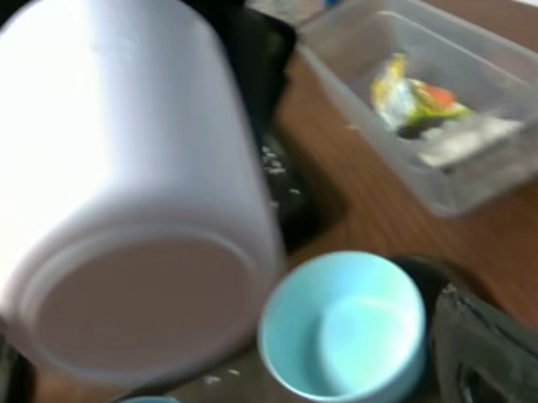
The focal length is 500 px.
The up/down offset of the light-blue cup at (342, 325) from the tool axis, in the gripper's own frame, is 0.225 metres down.
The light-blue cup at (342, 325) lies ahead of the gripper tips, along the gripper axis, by 0.234 metres.
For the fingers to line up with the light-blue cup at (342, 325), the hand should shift 0.108 metres right.
